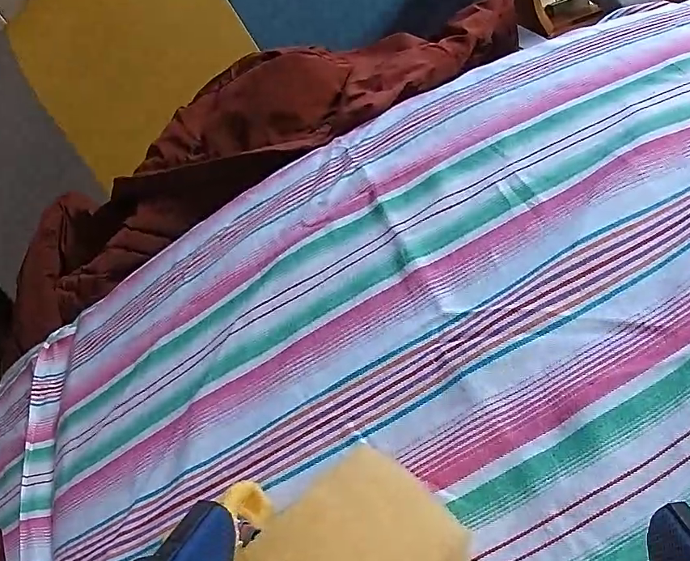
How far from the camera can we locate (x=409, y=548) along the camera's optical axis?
0.139 metres

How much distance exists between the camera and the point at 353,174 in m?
0.337

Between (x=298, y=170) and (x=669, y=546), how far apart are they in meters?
0.348

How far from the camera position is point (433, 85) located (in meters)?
0.447

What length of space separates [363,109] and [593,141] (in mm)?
191

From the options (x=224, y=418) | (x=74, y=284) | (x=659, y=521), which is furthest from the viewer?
(x=74, y=284)

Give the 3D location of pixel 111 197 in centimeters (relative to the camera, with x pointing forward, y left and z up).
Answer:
(52.9, 27.3, 10.3)

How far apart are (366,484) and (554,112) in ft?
0.840

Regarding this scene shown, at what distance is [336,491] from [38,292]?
546 millimetres

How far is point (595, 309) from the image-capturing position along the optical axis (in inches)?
7.75

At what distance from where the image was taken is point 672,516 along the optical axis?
0.268 feet

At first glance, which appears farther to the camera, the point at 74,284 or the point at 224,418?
the point at 74,284

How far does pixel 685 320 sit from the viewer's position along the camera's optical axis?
0.171m

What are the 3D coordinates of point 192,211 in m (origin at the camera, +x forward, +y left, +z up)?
(0.482, 0.154, 0.071)

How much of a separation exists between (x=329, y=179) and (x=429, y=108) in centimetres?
9.0

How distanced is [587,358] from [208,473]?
0.194m

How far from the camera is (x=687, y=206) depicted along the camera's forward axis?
204 mm

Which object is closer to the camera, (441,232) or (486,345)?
(486,345)

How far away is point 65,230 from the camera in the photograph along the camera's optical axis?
0.570 metres

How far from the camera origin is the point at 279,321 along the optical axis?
28.4cm

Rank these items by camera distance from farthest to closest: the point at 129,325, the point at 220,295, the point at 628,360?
the point at 129,325
the point at 220,295
the point at 628,360

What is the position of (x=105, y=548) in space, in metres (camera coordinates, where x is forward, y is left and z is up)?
(0.245, 0.153, -0.150)

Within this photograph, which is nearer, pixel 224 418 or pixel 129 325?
pixel 224 418
